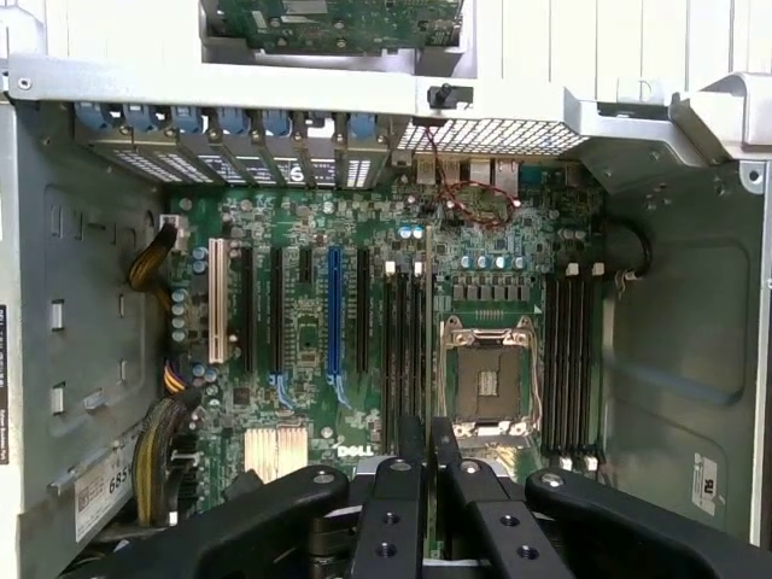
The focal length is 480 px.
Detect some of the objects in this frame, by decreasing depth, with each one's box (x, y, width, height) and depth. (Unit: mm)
1. green circuit board: [170, 166, 432, 344]; 340 mm
2. green circuit board: [220, 0, 243, 54]; 309 mm
3. metal computer case: [0, 55, 772, 522]; 286 mm

